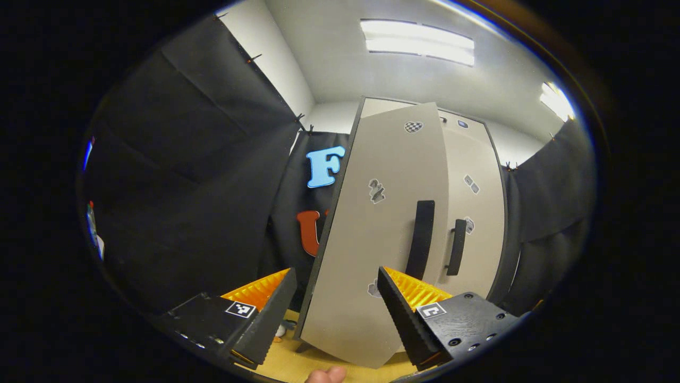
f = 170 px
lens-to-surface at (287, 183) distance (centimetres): 101.6
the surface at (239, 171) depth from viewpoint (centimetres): 72.8
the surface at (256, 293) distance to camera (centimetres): 8.9
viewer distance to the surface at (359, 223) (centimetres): 32.2
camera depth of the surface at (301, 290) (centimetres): 78.8
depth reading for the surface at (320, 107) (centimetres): 219.9
